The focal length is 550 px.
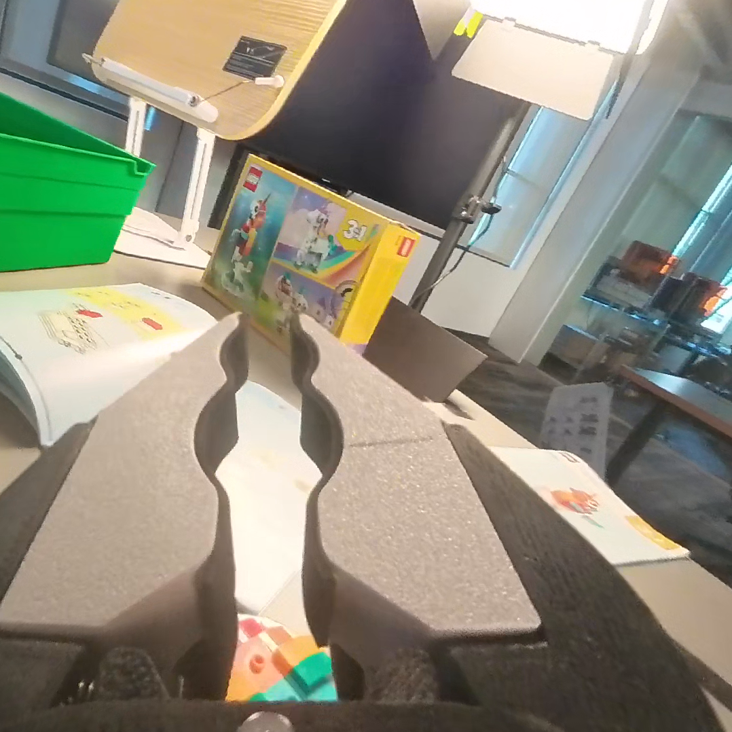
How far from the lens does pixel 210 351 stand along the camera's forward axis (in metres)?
0.112

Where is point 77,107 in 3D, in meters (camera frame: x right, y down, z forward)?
(-1.445, -1.295, 2.515)

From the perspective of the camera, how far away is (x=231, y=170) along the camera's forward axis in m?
1.799

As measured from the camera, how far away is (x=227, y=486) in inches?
10.59

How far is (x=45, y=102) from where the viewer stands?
2.396m

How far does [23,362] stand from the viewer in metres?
0.233

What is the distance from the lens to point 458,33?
0.808 m

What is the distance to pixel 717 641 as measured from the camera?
375mm

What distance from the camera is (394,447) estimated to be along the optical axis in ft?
0.303

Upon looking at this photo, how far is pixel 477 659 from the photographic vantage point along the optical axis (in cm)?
6.4

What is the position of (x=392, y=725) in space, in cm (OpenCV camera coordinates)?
(0.2, 3.4, 5.3)

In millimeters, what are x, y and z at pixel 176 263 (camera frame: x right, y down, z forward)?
(-218, -117, 591)

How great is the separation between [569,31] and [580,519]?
552 mm
